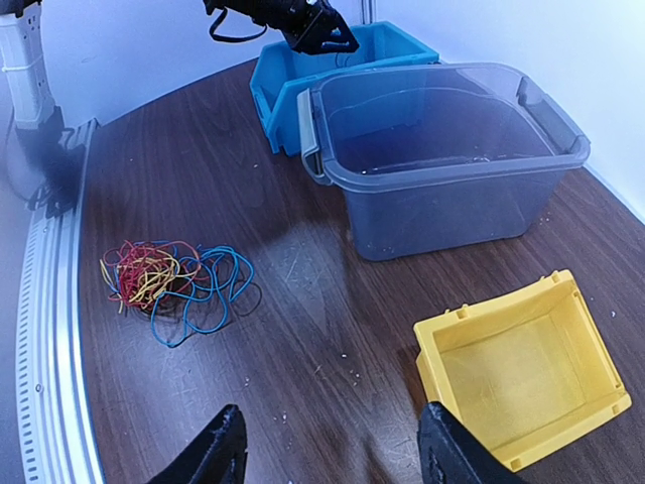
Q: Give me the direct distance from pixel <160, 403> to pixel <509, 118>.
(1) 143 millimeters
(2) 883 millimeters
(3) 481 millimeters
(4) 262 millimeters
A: (3) 481 millimeters
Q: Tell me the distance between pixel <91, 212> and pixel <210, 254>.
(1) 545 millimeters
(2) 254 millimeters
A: (2) 254 millimeters
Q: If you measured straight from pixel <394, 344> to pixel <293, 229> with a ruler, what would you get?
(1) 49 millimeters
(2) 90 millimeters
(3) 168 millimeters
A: (3) 168 millimeters
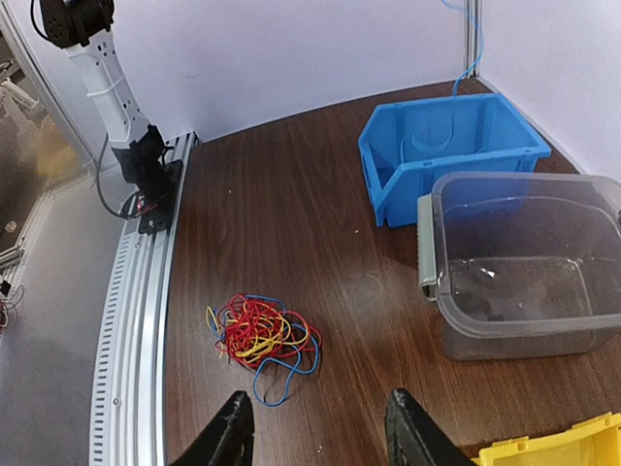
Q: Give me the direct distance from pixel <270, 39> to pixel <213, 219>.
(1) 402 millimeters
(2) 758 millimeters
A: (1) 402 millimeters
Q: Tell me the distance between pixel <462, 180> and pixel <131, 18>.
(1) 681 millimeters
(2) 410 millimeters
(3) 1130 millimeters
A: (1) 681 millimeters
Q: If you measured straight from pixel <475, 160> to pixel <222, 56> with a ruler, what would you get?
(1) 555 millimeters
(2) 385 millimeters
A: (1) 555 millimeters
